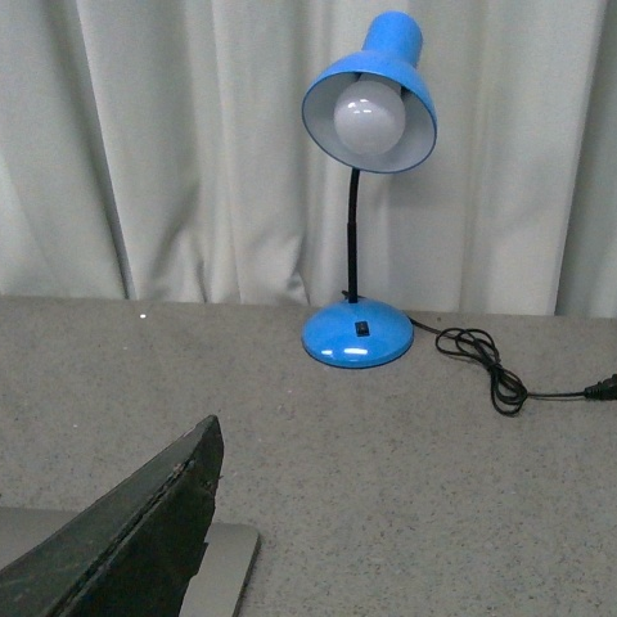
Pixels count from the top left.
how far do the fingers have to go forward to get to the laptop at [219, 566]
About 153mm along the axis.

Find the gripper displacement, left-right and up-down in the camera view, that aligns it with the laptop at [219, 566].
Adjust 125mm to the left and 274mm down.

